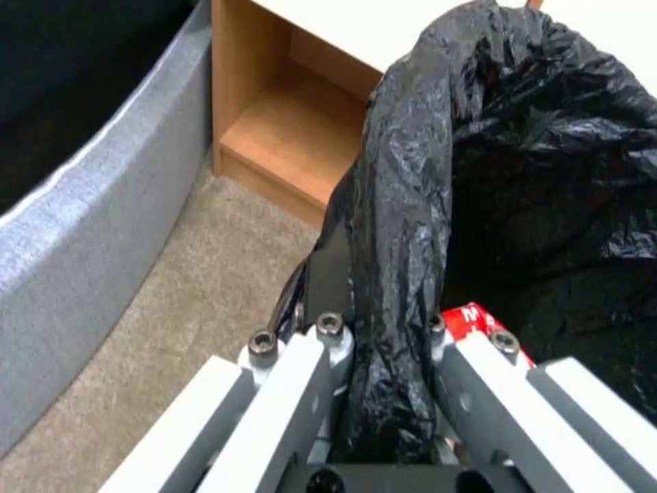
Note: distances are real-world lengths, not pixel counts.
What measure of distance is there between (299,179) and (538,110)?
1.642 ft

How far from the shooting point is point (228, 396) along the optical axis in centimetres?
7.8

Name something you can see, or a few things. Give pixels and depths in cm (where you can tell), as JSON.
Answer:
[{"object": "black liner", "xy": [404, 260], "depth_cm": 9.6}, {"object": "red packet", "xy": [476, 318]}]

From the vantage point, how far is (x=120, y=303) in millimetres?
471

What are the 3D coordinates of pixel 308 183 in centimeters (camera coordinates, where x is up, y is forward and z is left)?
(8.7, 63.6, 3.7)

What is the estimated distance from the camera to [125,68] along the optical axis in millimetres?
472

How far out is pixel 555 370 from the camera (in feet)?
0.266

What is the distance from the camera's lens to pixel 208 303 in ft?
1.752

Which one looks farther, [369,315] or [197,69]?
[197,69]

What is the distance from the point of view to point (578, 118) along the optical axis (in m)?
0.163

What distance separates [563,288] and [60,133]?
1.672ft

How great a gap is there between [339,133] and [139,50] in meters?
0.383

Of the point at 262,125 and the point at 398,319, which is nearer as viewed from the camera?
the point at 398,319

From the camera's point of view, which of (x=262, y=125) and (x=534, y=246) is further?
(x=262, y=125)

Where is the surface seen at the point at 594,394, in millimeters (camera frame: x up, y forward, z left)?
(-26, 76, -61)

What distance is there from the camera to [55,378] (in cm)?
39.7

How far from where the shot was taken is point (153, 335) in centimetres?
48.9
